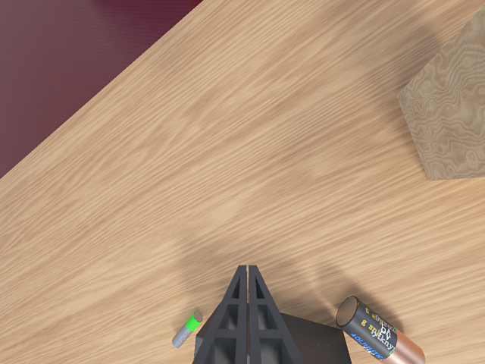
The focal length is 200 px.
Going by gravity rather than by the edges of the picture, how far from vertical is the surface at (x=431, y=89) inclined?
0 deg
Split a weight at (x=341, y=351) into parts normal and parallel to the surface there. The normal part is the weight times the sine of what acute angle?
0 deg
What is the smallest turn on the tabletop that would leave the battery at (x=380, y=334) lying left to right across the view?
36 deg
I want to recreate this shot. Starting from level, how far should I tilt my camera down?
72 deg
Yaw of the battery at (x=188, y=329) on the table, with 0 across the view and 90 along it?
51 deg
